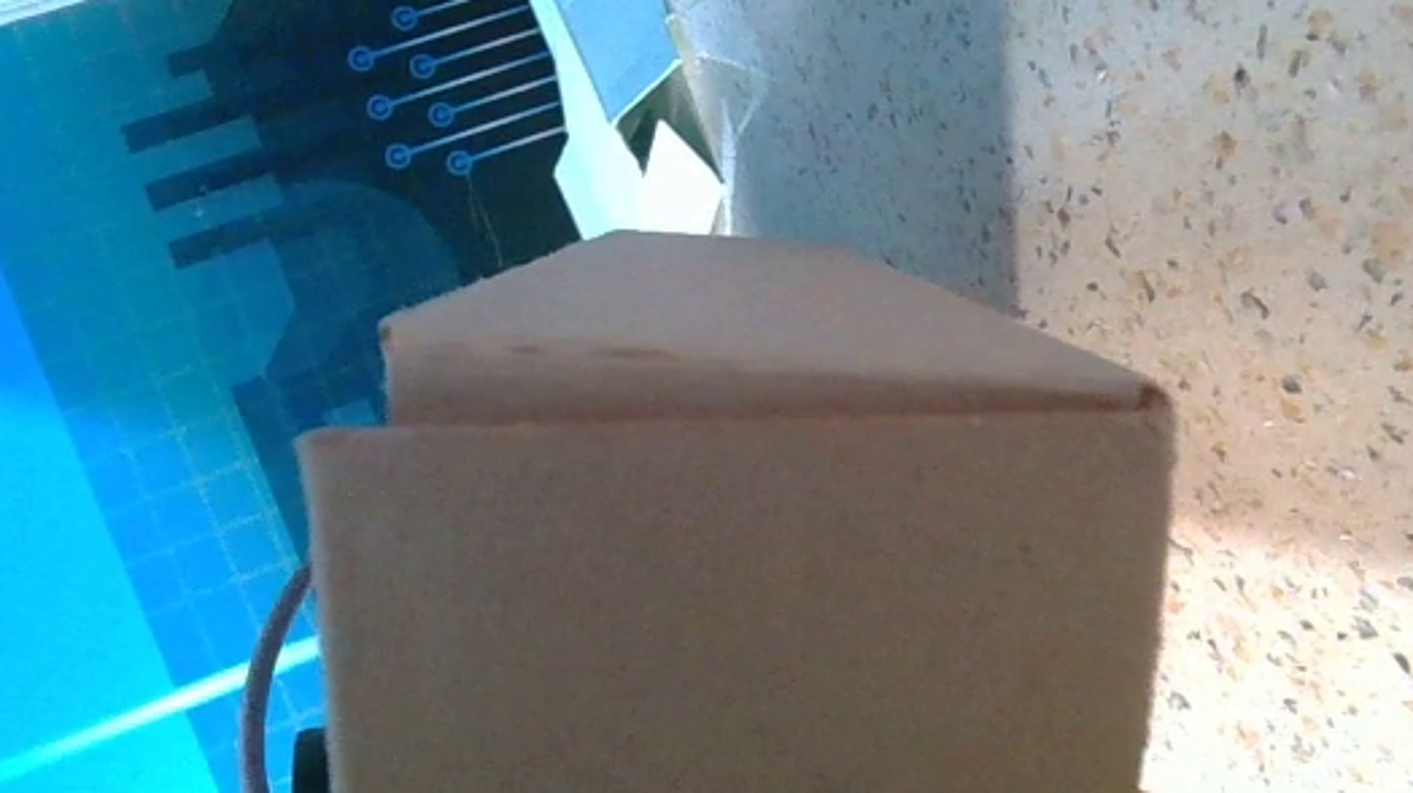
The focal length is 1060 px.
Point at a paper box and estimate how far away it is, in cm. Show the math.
Position in the image: (726, 686)
Edge pixels: (324, 648), (1155, 648)
Apparent size = 1155 − 324 = 831 px
True size ≈ 4.2 cm
Depth = focal length × true size ÷ apparent size = 1060 × 4.2 ÷ 831 = 5.4 cm
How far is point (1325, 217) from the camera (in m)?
0.111
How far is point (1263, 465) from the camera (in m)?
0.137
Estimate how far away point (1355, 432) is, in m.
0.119
